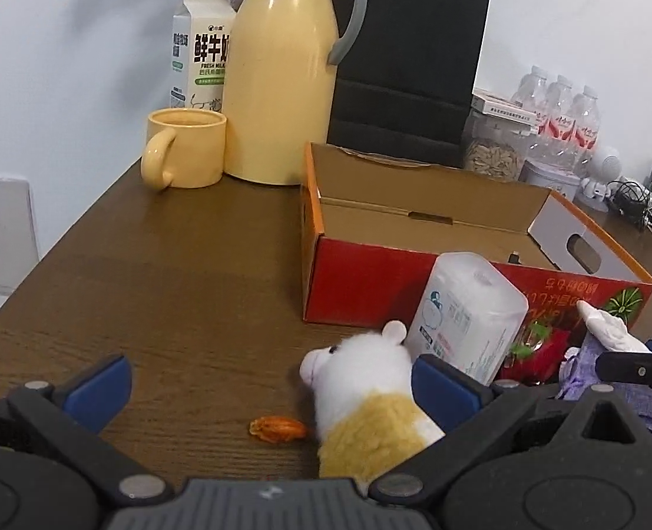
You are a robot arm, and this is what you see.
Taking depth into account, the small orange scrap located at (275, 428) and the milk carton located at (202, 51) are 49 cm apart.
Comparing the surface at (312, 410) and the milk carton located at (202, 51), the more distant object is the milk carton located at (202, 51).
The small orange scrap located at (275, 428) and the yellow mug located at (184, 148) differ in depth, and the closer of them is the small orange scrap.
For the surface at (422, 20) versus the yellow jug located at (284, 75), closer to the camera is the yellow jug located at (284, 75).
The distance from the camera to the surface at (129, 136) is 74 cm.
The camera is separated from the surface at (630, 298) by 33 cm.
